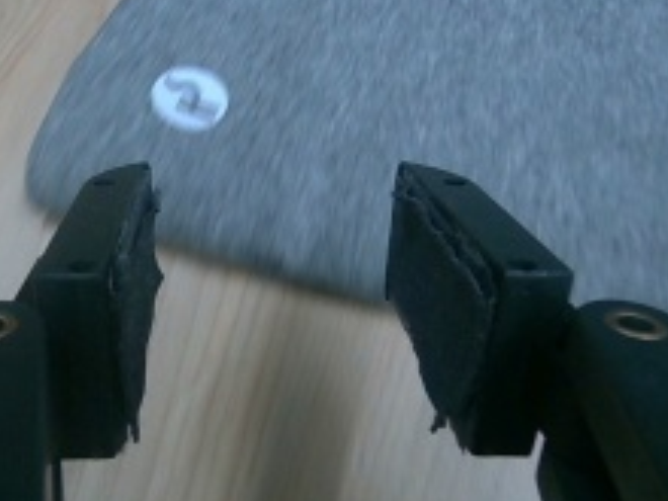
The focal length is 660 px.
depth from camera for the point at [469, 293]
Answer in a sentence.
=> The range from the camera to the point at [469, 293] is 8.4 centimeters.
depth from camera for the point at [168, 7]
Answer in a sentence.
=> The range from the camera to the point at [168, 7] is 16.4 centimeters.
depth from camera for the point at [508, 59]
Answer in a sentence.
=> The range from the camera to the point at [508, 59] is 16.5 centimeters.
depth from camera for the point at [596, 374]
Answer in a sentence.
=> The range from the camera to the point at [596, 374] is 7.1 centimeters.
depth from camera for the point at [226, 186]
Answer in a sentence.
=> The range from the camera to the point at [226, 186] is 14.4 centimeters.
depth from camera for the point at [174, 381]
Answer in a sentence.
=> The range from the camera to the point at [174, 381] is 12.6 centimeters.
